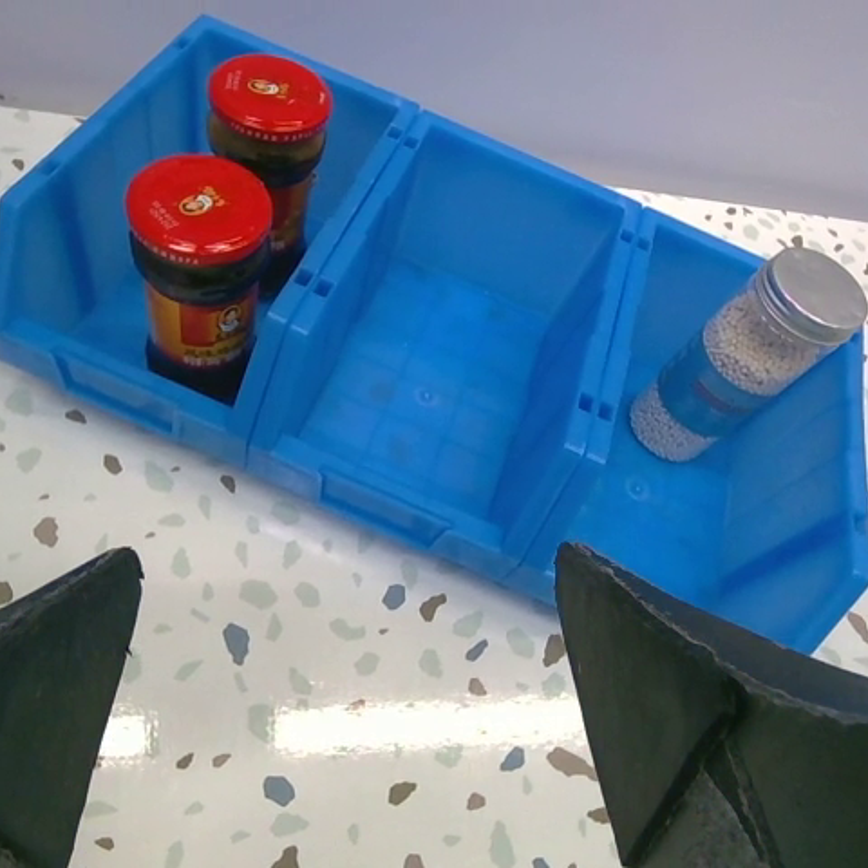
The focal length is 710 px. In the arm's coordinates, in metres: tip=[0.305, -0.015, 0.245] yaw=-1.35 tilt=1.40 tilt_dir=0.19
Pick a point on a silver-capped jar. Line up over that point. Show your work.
Silver-capped jar: pixel (800, 308)
Spot straight below the gripper: (271, 738)
Error right in the image ≈ 0.242 m
Error up in the image ≈ 0.189 m
Image right, in the arm's axes = (cos(yaw), sin(yaw)) = (cos(-1.35), sin(-1.35)) = (0.219, -0.976)
Image up, in the arm's axes = (-sin(yaw), cos(yaw)) = (0.976, 0.219)
Move = error right · image right + error up · image up = 0.242 · (0.219, -0.976) + 0.189 · (0.976, 0.219) = (0.237, -0.195) m
Target = tip + move = (0.305, -0.015) + (0.237, -0.195) = (0.542, -0.210) m
Distance to move = √(0.237² + (-0.195)²) = 0.307 m
Lined up already (within 0.02 m)? 0.307 ≥ 0.02, so no
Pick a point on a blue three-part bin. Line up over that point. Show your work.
Blue three-part bin: pixel (471, 324)
Spot straight below the gripper: (271, 738)
Error right in the image ≈ 0.118 m
Error up in the image ≈ 0.278 m
Image right, in the arm's axes = (cos(yaw), sin(yaw)) = (cos(-1.35), sin(-1.35)) = (0.219, -0.976)
Image up, in the arm's axes = (-sin(yaw), cos(yaw)) = (0.976, 0.219)
Move = error right · image right + error up · image up = 0.118 · (0.219, -0.976) + 0.278 · (0.976, 0.219) = (0.297, -0.054) m
Target = tip + move = (0.305, -0.015) + (0.297, -0.054) = (0.602, -0.069) m
Distance to move = √(0.297² + (-0.054)²) = 0.302 m
Lined up already (within 0.02 m)? 0.302 ≥ 0.02, so no
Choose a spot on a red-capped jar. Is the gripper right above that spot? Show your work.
Red-capped jar: pixel (198, 208)
Spot straight below the gripper: (271, 738)
Error right in the image ≈ -0.059 m
Error up in the image ≈ 0.201 m
Image right, in the arm's axes = (cos(yaw), sin(yaw)) = (cos(-1.35), sin(-1.35)) = (0.219, -0.976)
Image up, in the arm's axes = (-sin(yaw), cos(yaw)) = (0.976, 0.219)
Move = error right · image right + error up · image up = -0.059 · (0.219, -0.976) + 0.201 · (0.976, 0.219) = (0.183, 0.102) m
Target = tip + move = (0.305, -0.015) + (0.183, 0.102) = (0.488, 0.087) m
Distance to move = √(0.183² + 0.102²) = 0.210 m
Lined up (within 0.02 m)? 0.210 ≥ 0.02, so no
